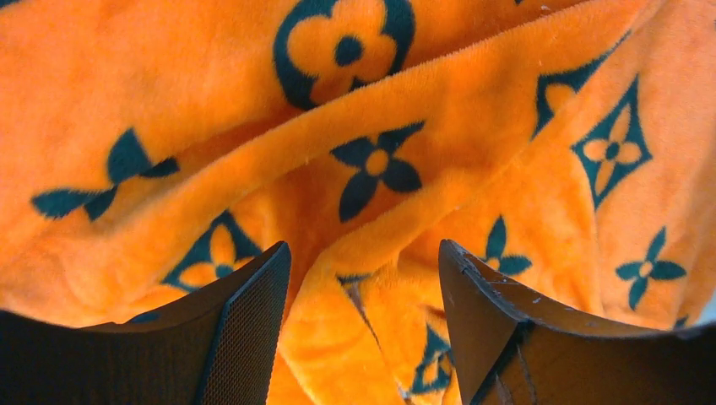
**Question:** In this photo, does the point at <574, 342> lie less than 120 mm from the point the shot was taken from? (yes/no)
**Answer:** yes

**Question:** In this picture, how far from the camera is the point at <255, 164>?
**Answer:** around 139 mm

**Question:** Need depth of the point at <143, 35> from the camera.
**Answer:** around 124 mm

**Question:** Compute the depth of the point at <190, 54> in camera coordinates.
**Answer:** around 127 mm

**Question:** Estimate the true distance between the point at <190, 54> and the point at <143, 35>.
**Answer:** around 16 mm

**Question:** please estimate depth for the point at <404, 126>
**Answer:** around 148 mm

